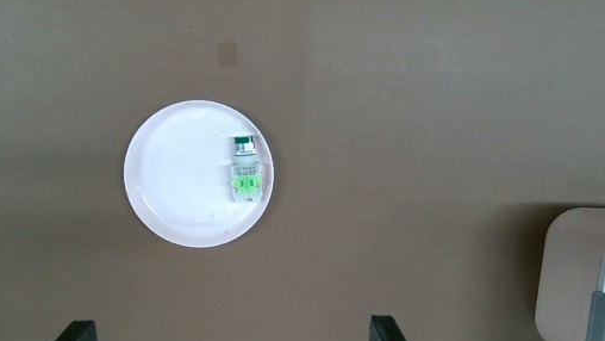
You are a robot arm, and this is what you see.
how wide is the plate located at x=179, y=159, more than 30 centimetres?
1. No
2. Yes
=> 1
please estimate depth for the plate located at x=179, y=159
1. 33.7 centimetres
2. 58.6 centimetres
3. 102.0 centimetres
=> 2
